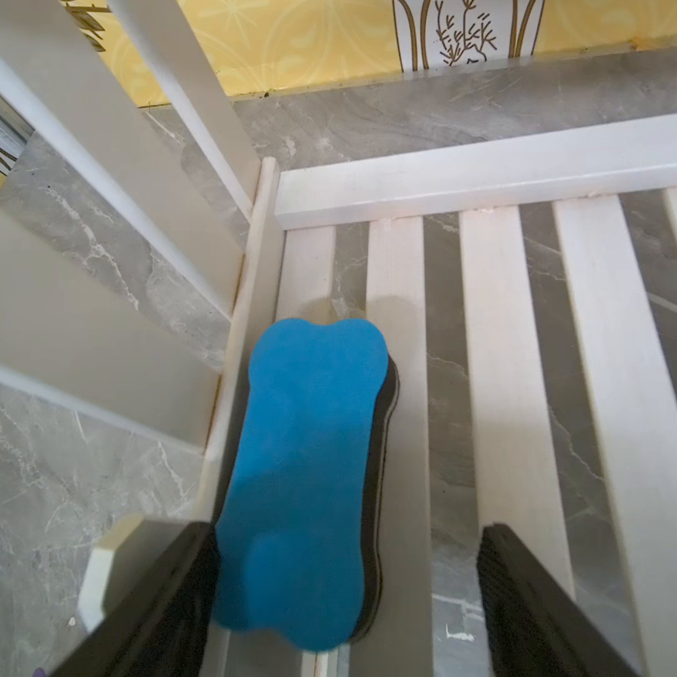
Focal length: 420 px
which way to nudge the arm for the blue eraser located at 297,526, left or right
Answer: left
